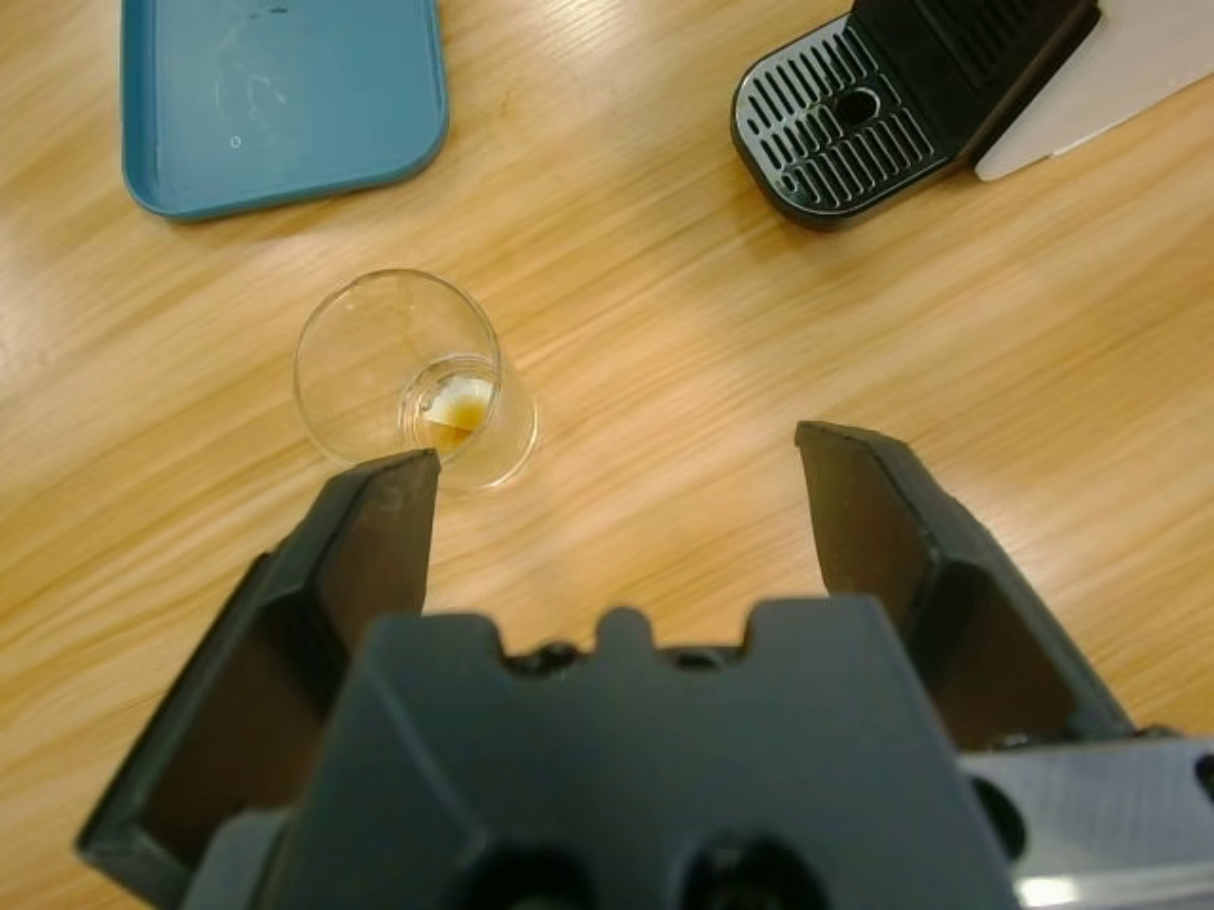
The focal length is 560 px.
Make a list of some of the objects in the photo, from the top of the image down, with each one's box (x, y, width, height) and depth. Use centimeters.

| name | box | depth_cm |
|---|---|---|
| blue tray | [121, 0, 327, 218] | 28.7 |
| clear glass cup | [292, 269, 245, 220] | 27.3 |

